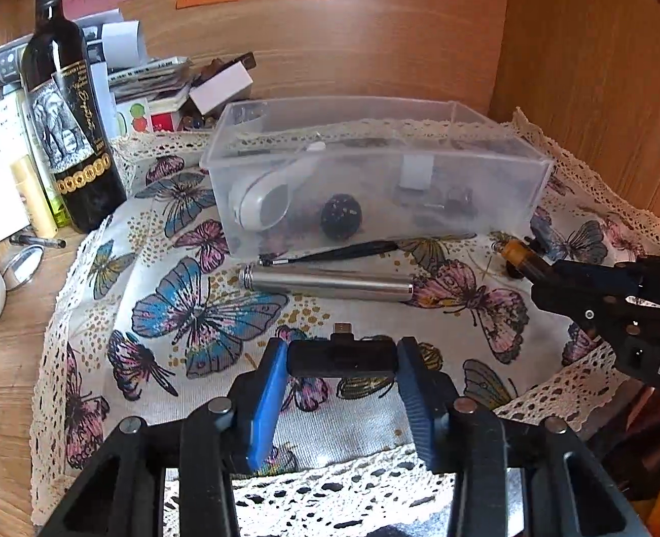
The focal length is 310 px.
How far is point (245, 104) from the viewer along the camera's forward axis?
273 millimetres

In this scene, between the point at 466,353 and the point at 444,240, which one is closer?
the point at 466,353

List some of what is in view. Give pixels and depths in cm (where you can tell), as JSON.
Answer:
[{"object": "wine bottle", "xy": [67, 107]}, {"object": "small black adapter", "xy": [341, 358], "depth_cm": 11.6}, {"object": "small round mirror", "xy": [23, 264]}, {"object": "butterfly cloth", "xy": [202, 315], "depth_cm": 17.2}, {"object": "silver tube", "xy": [328, 285], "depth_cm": 18.3}, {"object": "clear plastic box", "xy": [373, 168]}]

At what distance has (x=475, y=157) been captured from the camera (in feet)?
0.603

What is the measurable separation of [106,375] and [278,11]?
1.447 feet

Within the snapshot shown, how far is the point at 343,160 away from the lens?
17.4 cm

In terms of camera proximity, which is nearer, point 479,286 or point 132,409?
point 132,409

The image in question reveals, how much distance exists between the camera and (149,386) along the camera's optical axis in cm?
13.2

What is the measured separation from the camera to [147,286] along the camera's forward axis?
0.184 metres

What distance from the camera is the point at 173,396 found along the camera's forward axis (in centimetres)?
13.3

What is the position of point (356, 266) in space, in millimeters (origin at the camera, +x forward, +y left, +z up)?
(204, -17, 1)

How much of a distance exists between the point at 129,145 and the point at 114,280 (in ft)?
0.565

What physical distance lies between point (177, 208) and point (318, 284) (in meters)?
0.155

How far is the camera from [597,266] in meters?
0.130

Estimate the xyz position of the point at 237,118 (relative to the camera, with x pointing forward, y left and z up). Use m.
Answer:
(0.293, 0.099, 0.158)

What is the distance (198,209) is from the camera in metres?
0.246

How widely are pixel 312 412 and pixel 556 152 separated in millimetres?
478

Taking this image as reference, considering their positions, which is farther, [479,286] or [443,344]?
[479,286]
